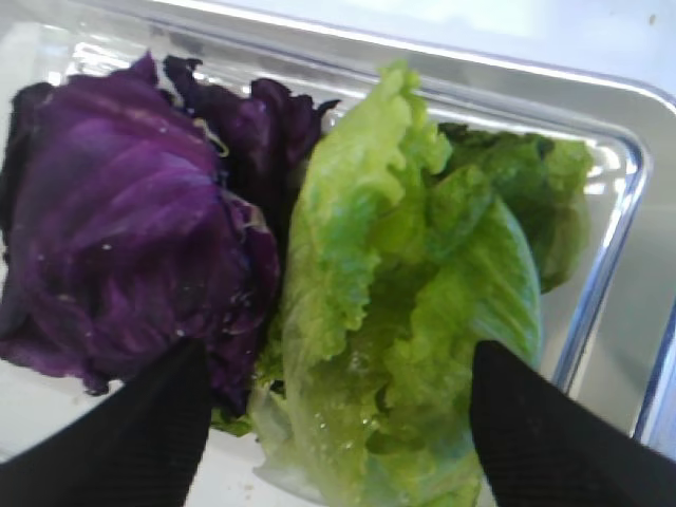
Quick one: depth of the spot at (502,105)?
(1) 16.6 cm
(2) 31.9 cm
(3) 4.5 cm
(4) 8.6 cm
1
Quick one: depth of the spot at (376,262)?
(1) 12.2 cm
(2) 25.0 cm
1
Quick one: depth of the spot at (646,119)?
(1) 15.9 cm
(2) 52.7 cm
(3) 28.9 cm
1
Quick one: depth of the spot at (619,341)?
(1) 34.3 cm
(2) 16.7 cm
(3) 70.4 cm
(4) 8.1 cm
2
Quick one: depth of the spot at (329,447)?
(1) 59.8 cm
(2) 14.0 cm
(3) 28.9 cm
2
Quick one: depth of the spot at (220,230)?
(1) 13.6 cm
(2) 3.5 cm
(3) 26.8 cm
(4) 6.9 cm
1
